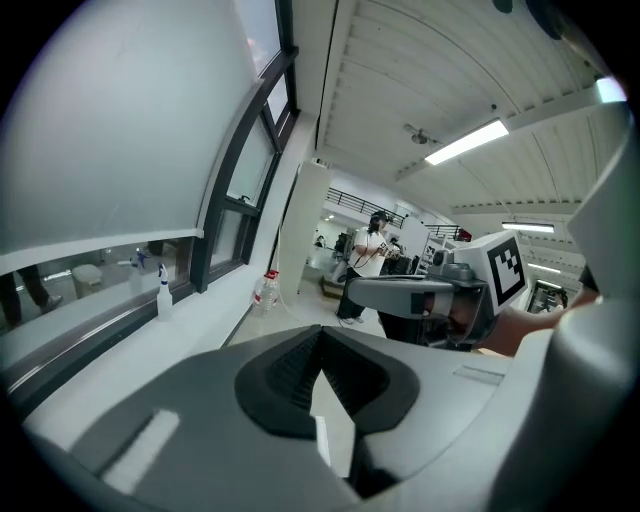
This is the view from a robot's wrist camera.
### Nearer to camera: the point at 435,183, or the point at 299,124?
The point at 299,124 is closer to the camera.

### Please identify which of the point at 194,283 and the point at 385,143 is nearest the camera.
The point at 194,283 is the nearer one.

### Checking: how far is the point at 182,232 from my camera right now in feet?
About 2.3 ft.

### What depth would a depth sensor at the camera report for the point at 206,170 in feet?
About 2.4 ft.

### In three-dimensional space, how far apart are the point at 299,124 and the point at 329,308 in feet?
It comes to 8.8 ft.

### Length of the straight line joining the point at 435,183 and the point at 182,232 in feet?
Roughly 13.4 ft in a straight line.

